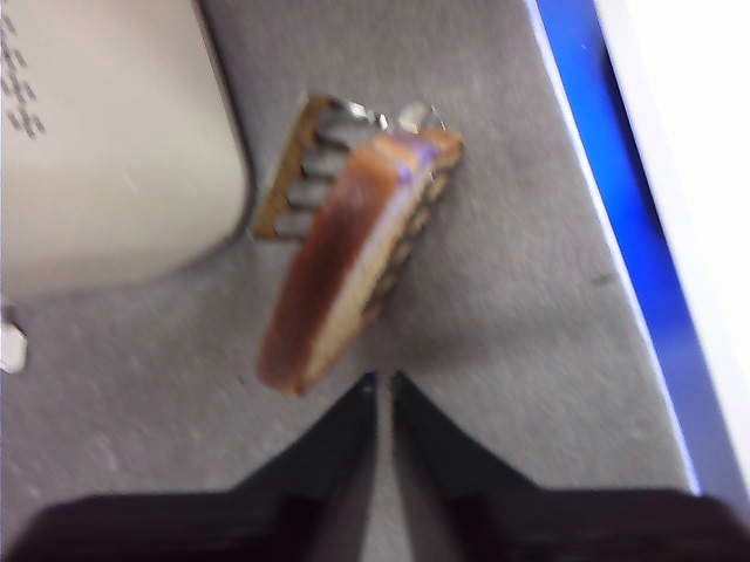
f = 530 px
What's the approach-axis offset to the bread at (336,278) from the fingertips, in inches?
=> 1.9 in
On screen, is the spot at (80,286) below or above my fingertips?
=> Above
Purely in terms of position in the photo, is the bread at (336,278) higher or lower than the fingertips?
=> Higher
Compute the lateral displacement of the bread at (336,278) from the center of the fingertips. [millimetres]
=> Left 15 mm
